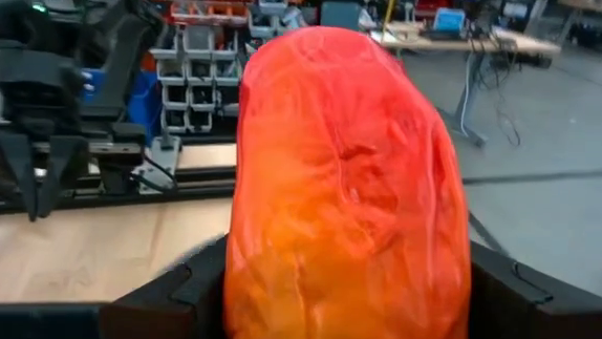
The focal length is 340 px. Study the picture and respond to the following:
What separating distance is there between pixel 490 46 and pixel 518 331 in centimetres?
265.6

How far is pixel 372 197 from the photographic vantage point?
2.55 inches

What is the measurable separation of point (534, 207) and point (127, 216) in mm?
2178

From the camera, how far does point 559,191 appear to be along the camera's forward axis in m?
2.115

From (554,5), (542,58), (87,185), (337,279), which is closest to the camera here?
(337,279)

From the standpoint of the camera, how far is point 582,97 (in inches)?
148.36

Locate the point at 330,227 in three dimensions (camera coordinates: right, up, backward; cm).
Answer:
(0.6, -1.1, -6.2)

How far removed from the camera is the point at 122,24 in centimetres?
57.6

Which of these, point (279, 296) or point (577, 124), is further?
point (577, 124)

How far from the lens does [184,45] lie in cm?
194.9

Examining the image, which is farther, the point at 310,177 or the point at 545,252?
the point at 545,252

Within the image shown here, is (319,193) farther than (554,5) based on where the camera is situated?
No

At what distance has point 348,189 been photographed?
6.5 cm

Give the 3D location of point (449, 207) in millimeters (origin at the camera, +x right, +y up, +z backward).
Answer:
(30, -8, -68)

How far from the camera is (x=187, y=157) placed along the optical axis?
66.3 centimetres

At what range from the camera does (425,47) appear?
2.151m

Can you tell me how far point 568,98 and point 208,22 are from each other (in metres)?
3.904

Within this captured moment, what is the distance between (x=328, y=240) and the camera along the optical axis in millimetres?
62

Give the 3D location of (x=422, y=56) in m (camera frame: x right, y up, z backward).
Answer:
(1.681, 1.572, -4.701)

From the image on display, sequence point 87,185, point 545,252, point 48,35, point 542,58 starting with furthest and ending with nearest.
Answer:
1. point 542,58
2. point 545,252
3. point 87,185
4. point 48,35

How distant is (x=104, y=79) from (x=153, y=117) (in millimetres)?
1678

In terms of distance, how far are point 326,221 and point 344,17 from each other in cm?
214.3

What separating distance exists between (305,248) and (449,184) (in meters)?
0.033
